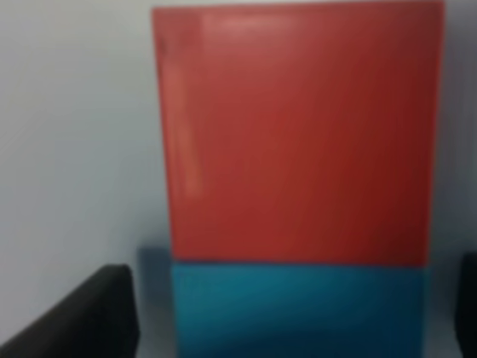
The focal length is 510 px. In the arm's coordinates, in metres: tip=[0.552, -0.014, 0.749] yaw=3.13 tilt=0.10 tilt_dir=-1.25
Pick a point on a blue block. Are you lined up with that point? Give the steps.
Blue block: at (298, 312)
Going straight down, the gripper lands at: (290, 288)
Offset right in the image ~ 0.002 m
Offset up in the image ~ 0.008 m (measured in the arm's xy plane; from this camera angle, the point appears below the landing spot)
Image right, in the arm's axes = (cos(yaw), sin(yaw)) = (cos(3.13), sin(3.13)) = (-1.000, 0.012)
Image up, in the arm's axes = (-sin(yaw), cos(yaw)) = (-0.012, -1.000)
Move = offset right * image right + offset up * image up = 0.002 * (-1.000, 0.012) + 0.008 * (-0.012, -1.000) = (-0.002, -0.008) m
Target = tip + move = (0.552, -0.014) + (-0.002, -0.008) = (0.550, -0.022) m
Length of the move = sqrt((-0.002)**2 + (-0.008)**2) = 0.008 m
Lined up (within 0.02 m)? 0.008 < 0.02, so yes
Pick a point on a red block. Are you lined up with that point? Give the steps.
Red block: at (298, 127)
Going straight down, the gripper lands at: (290, 288)
Offset right in the image ~ 0.001 m
Offset up in the image ~ 0.044 m
Image right, in the arm's axes = (cos(yaw), sin(yaw)) = (cos(3.13), sin(3.13)) = (-1.000, 0.012)
Image up, in the arm's axes = (-sin(yaw), cos(yaw)) = (-0.012, -1.000)
Move = offset right * image right + offset up * image up = 0.001 * (-1.000, 0.012) + 0.044 * (-0.012, -1.000) = (-0.002, -0.044) m
Target = tip + move = (0.552, -0.014) + (-0.002, -0.044) = (0.550, -0.058) m
Length of the move = sqrt((-0.002)**2 + (-0.044)**2) = 0.044 m
Lined up (within 0.02 m)? 0.044 >= 0.02, so no
